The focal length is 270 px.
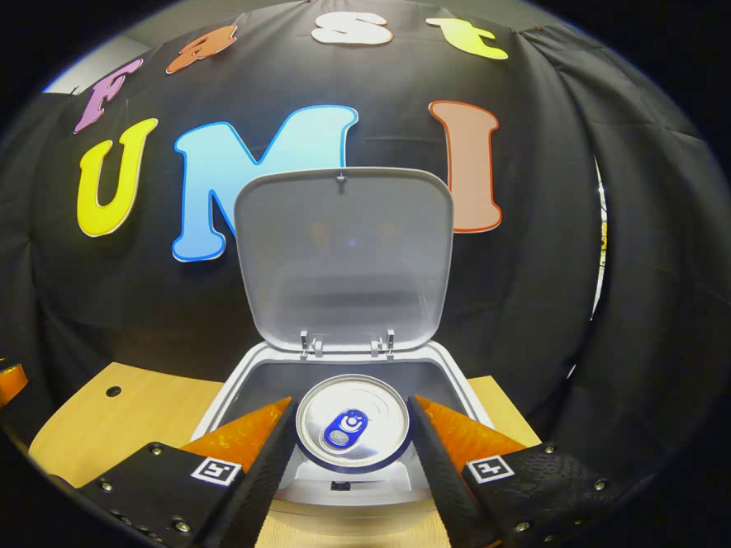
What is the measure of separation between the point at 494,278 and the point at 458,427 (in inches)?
19.18

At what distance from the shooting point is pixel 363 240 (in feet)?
0.731

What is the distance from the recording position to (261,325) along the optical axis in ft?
0.847

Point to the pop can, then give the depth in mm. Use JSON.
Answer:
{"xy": [353, 422], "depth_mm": 115}

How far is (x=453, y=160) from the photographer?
0.426 meters

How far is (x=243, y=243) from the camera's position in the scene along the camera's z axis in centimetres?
21.7

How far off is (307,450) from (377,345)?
0.168 m

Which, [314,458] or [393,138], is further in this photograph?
[393,138]

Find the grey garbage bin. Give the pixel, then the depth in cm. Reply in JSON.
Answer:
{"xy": [225, 398], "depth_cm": 17.4}

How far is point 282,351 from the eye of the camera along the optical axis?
26.6cm

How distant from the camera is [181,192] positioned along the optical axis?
1.259 ft

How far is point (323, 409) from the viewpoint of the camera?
0.400 feet

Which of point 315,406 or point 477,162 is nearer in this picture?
point 315,406

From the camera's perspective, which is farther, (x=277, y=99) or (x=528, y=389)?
(x=528, y=389)

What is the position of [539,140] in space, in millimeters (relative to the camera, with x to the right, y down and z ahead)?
(402, -353, 429)

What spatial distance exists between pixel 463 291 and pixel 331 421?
46.3 centimetres

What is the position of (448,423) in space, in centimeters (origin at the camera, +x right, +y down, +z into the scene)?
(4.1, 8.1, 10.4)

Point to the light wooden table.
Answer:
[143,414]

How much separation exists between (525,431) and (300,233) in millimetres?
574

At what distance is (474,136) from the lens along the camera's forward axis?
0.417 m
